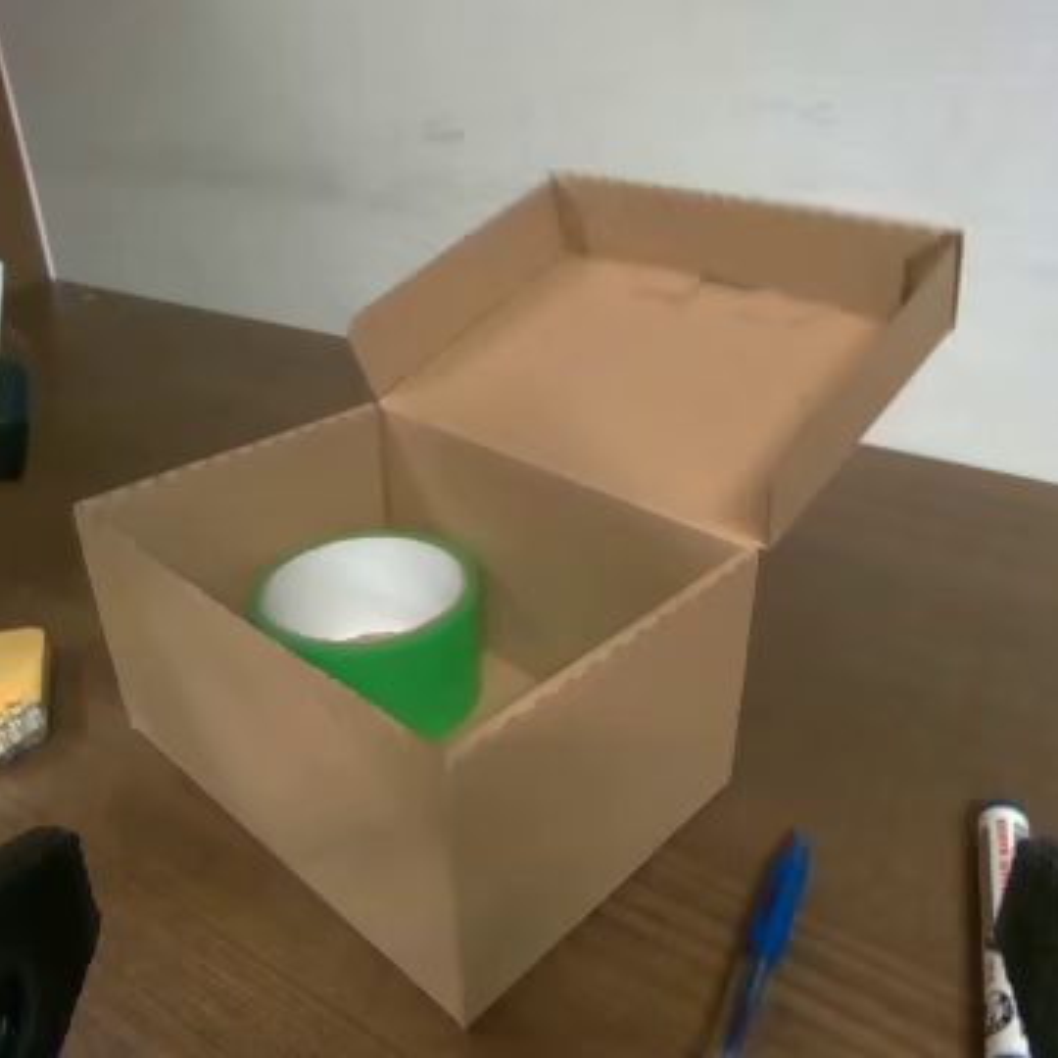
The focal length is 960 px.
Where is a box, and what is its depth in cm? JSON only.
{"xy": [639, 362], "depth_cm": 40.7}
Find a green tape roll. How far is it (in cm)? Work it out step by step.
Position in the image: (365, 601)
Opposite edges: (303, 552), (478, 667)
Apparent span = √((478 − 303)² + (667 − 552)²) = 209 px
Actual span ≈ 8.5 cm
Depth = focal length × actual span ÷ apparent span = 960 × 8.5 ÷ 209 = 39.0 cm
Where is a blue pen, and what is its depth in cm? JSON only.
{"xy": [771, 930], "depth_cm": 28.7}
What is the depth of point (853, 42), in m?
0.525
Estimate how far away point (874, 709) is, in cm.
39.0
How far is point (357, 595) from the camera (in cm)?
38.5
